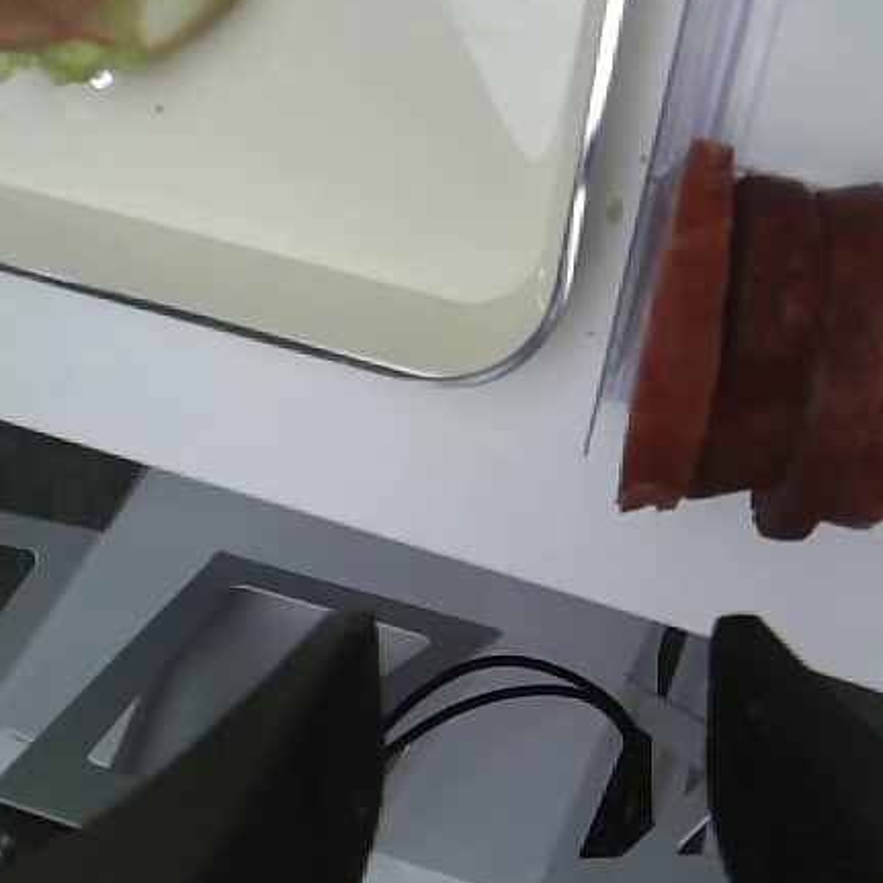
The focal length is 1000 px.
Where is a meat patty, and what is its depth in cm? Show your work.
Pixel: (685, 332)
Edges: (652, 505), (723, 146)
Size in pixels = √((723 − 652)² + (505 − 146)²) = 366 px
Actual size ≈ 6.1 cm
Depth = focal length × actual size ÷ size in pixels = 1000 × 6.1 ÷ 366 = 16.7 cm
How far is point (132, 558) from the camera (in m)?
0.515
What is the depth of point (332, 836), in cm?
9.1
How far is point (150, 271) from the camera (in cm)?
22.8
